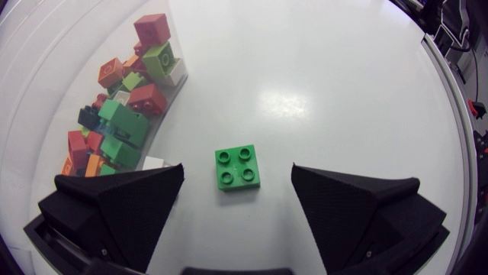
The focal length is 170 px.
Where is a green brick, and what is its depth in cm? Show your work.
Location: (236, 160)
Edge pixels: (234, 147), (239, 188)
Size in pixels = √((239 - 234)² + (188 - 147)²) = 41 px
True size ≈ 3.2 cm
Depth = focal length × true size / size in pixels = 170 × 3.2 / 41 = 13.3 cm
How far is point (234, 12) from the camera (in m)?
0.28
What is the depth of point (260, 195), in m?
0.13
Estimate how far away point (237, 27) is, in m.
0.25
